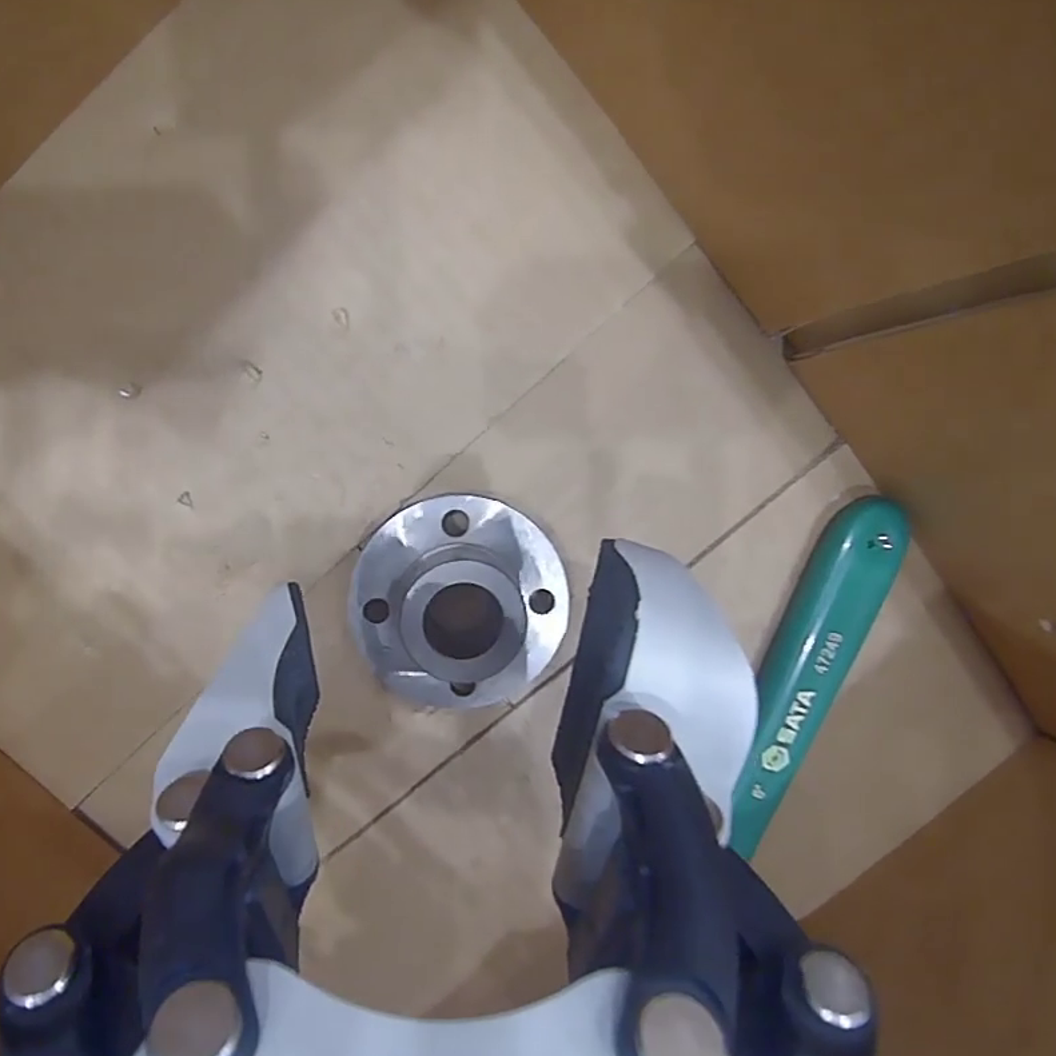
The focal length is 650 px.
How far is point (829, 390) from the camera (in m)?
0.152
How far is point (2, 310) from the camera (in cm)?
14.7
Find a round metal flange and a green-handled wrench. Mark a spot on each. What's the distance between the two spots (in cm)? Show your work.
Round metal flange: pixel (461, 605), depth ≈ 16.2 cm
Green-handled wrench: pixel (853, 565), depth ≈ 16.0 cm
Gap across the image ≈ 10.1 cm
Depth gap = 16.2 - 16.0 = 0.2 cm
Straight-line distance = √(gap across the image² + depth gap²) = √(10.1² + 0.2²) = 10.1 cm
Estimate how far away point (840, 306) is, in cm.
12.7
